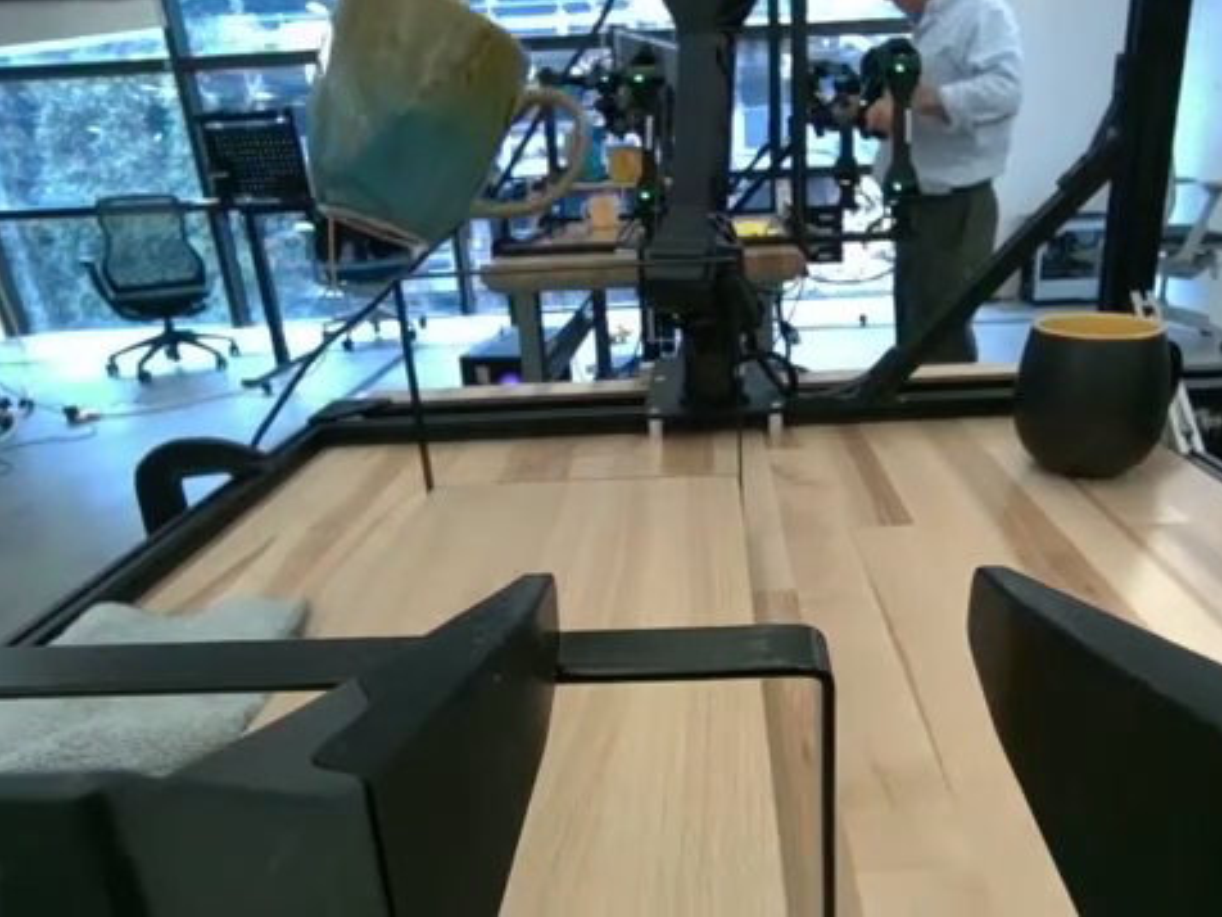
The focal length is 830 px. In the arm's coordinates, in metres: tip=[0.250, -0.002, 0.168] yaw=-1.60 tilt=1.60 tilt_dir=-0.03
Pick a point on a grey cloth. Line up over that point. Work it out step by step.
Grey cloth: pixel (39, 735)
Going straight down, the gripper lands at: (760, 654)
Error right in the image: about -0.289 m
Error up in the image: about 0.196 m, ignoring height (the point only appears below the landing spot because of the viewpoint)
Image right, in the arm's axes = (cos(yaw), sin(yaw)) = (cos(-1.60), sin(-1.60)) = (-0.029, -1.000)
Image up, in the arm's axes = (-sin(yaw), cos(yaw)) = (1.000, -0.029)
Move = error right * image right + error up * image up = -0.289 * (-0.029, -1.000) + 0.196 * (1.000, -0.029) = (0.204, 0.283) m
New position = tip + move = (0.250, -0.002) + (0.204, 0.283) = (0.454, 0.281) m
Length of the move = sqrt(0.204^2 + 0.283^2) = 0.349 m
Lined up to begin with (within 0.02 m)? 0.349 >= 0.02, so no
